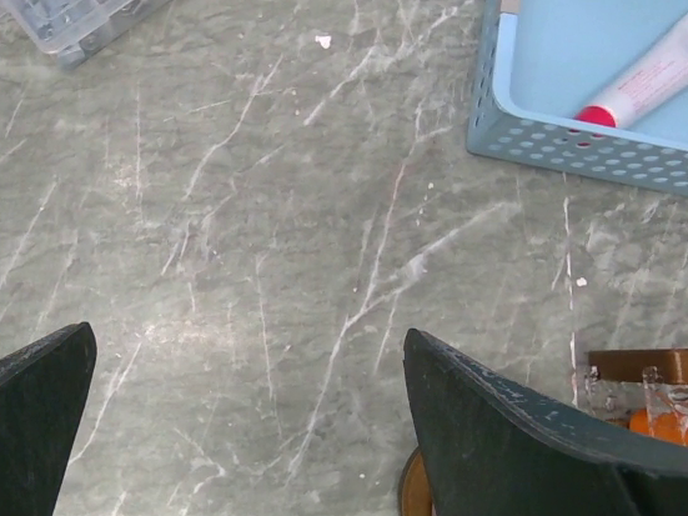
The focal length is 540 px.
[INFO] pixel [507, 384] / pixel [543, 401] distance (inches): 0.4
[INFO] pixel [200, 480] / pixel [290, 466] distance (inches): 2.4
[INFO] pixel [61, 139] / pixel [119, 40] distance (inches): 3.4
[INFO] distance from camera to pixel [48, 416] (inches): 4.3
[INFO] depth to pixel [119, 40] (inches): 15.3
